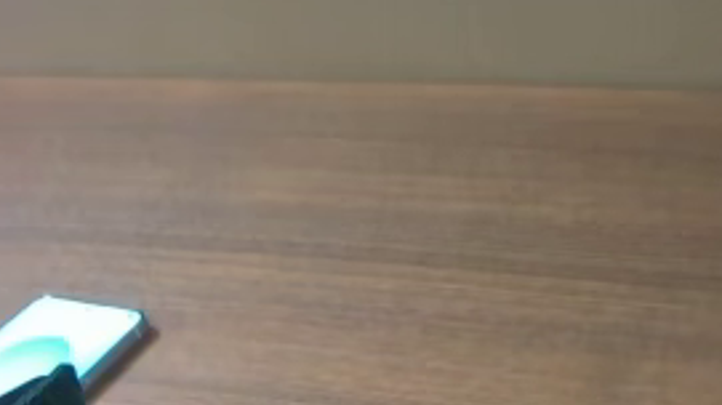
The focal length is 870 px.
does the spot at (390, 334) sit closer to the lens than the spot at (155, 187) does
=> yes
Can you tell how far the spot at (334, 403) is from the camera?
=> approx. 0.377 meters
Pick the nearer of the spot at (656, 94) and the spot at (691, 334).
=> the spot at (691, 334)
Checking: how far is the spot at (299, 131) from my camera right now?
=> approx. 0.614 meters
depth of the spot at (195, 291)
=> approx. 0.465 meters
